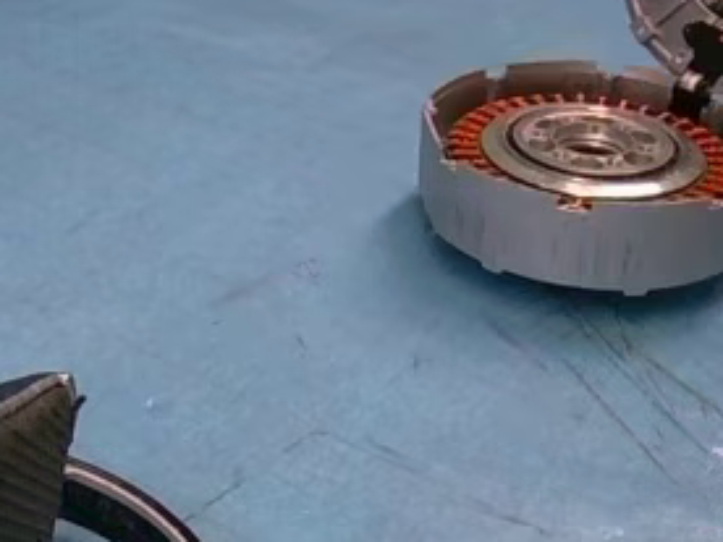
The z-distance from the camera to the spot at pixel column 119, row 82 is 38.5 cm.
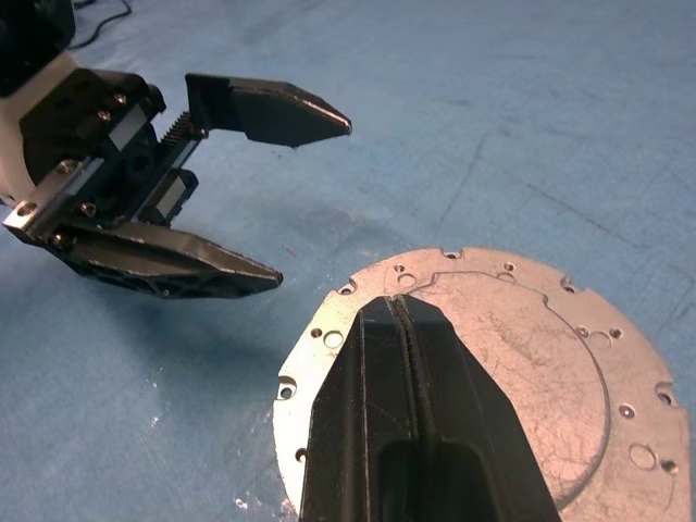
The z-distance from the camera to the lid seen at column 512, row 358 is 10.8 cm.
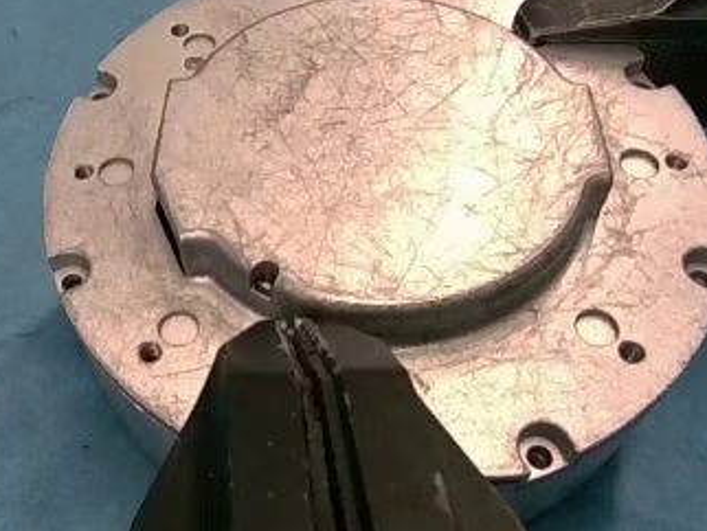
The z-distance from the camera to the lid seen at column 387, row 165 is 12.3 cm.
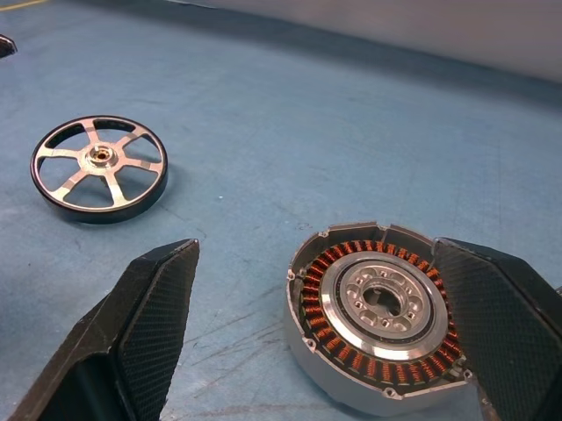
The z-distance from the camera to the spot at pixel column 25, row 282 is 19.1 cm.
